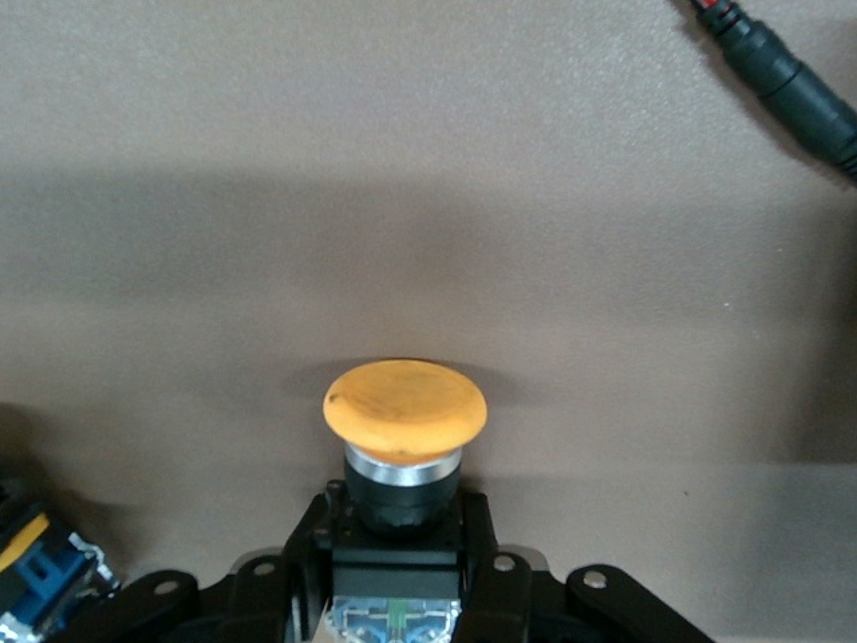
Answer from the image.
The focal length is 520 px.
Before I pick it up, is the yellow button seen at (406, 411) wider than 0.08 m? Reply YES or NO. NO
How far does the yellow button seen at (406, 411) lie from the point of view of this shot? Roughly 11.9 cm from the viewpoint.
